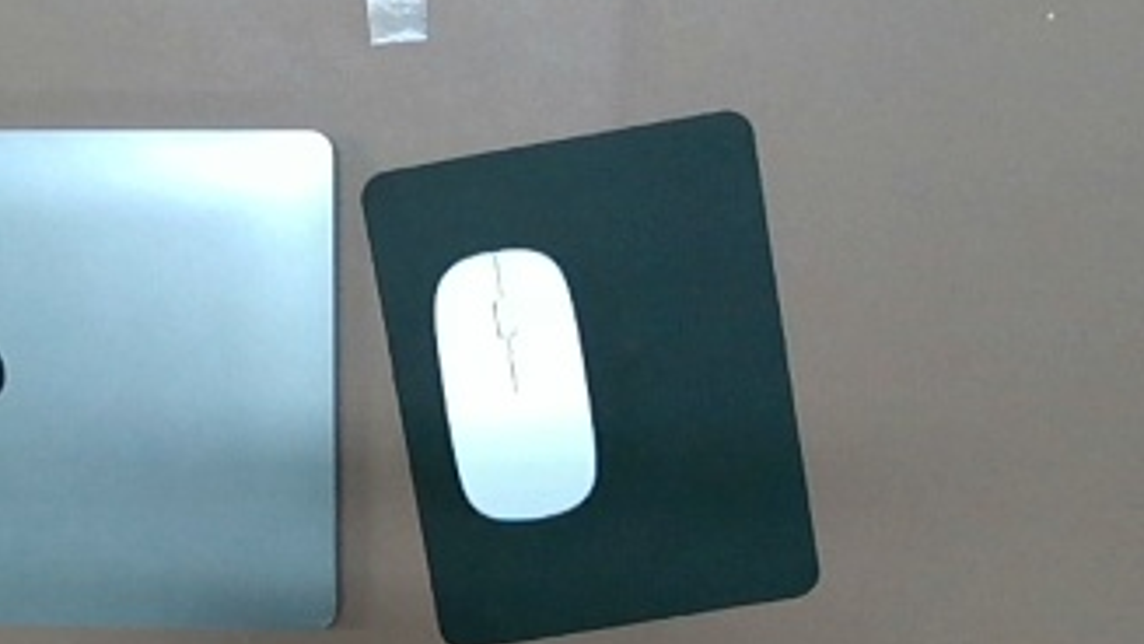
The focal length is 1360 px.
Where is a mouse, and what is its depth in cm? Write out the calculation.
Location: (509, 337)
Edges: (494, 250), (536, 520)
Span in the image = √((536 - 494)² + (520 - 250)²) = 273 px
Physical span ≈ 11.5 cm
Depth = focal length × physical span / span in the image = 1360 × 11.5 / 273 = 57.3 cm
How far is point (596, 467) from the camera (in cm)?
56.9
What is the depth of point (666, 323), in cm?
56.1
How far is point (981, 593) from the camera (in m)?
0.568
